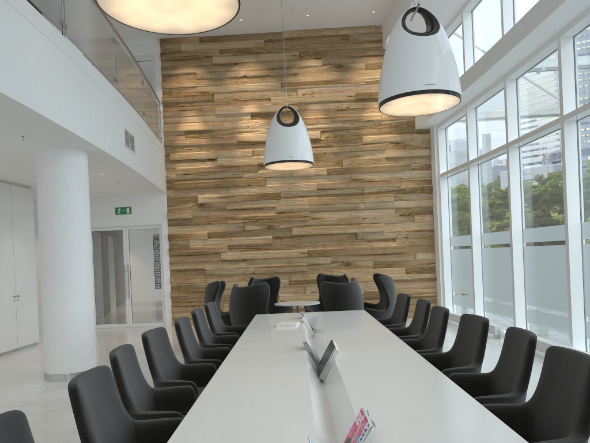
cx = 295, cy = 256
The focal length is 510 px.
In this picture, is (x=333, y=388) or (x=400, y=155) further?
(x=400, y=155)

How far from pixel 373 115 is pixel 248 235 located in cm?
398

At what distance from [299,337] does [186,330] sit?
3.60 feet

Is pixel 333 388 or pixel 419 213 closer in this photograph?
pixel 333 388

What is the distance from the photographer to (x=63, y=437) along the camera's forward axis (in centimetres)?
455

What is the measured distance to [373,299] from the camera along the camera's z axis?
1174 centimetres

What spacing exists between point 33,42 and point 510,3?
7.10 m

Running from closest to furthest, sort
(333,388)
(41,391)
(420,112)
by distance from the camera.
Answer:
(333,388) < (420,112) < (41,391)

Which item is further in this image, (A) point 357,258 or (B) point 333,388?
(A) point 357,258

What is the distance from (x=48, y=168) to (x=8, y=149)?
0.64 metres

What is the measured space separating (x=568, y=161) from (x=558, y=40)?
1591 millimetres

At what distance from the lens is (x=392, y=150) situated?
11.7 metres

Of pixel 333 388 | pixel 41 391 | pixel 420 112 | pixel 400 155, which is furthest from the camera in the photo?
pixel 400 155

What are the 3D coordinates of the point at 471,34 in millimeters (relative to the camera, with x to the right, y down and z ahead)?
(3391, -4258, 9810)

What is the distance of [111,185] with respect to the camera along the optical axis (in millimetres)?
10308

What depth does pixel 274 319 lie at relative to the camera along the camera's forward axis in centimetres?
644

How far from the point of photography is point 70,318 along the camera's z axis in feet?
22.2

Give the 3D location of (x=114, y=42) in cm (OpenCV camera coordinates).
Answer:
(-282, -335, 800)

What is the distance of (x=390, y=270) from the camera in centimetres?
1169

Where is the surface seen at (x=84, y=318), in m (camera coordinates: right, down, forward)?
(-2.84, 0.82, 6.89)

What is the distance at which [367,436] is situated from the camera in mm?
2102

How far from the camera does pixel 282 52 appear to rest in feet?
38.7

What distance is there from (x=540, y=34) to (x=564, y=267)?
3120 mm
